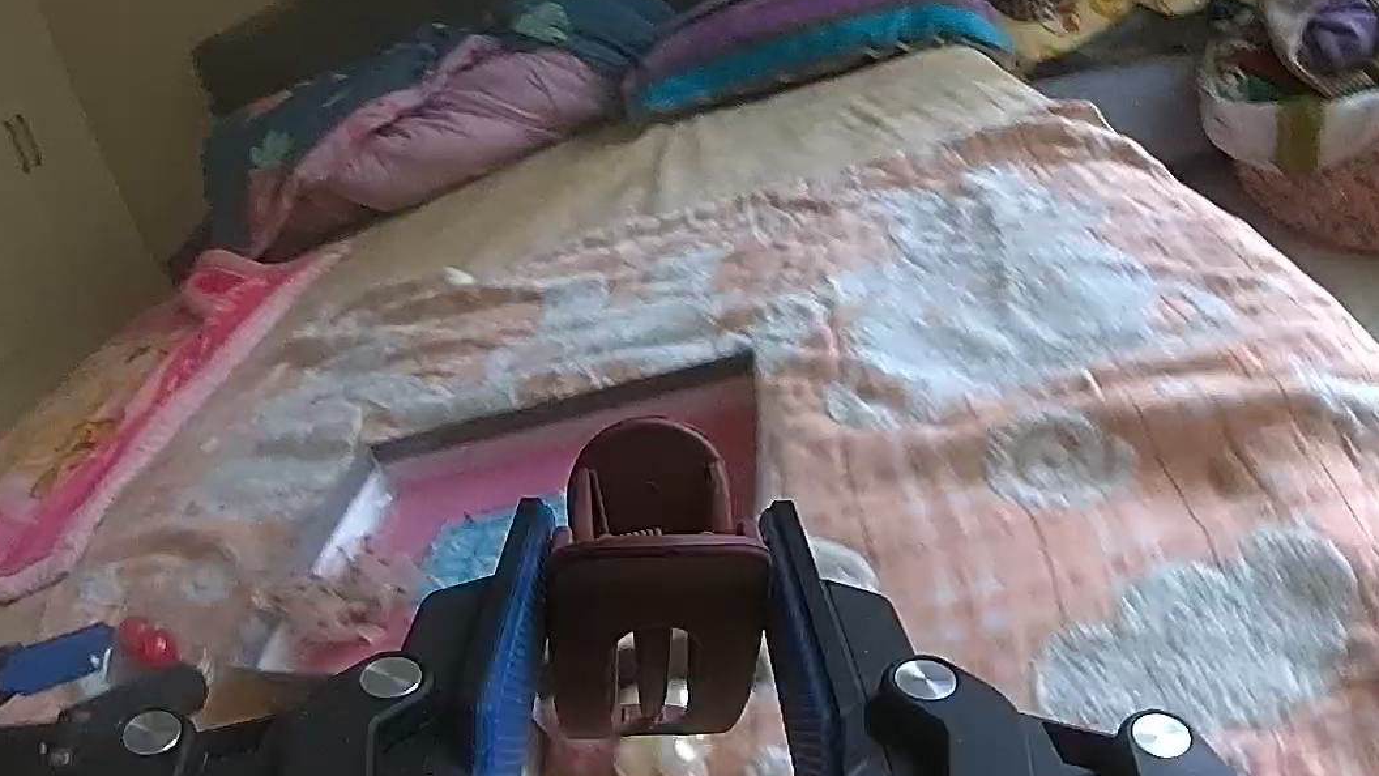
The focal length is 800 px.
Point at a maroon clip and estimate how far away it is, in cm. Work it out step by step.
Position in the image: (649, 593)
Edges: (541, 578), (769, 578)
Size in pixels = 769 - 541 = 228 px
Actual size ≈ 2.9 cm
Depth = focal length · actual size / size in pixels = 800 · 2.9 / 228 = 10.2 cm
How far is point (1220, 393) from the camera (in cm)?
33.1
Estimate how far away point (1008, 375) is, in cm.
43.5
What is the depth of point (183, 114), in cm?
247.7
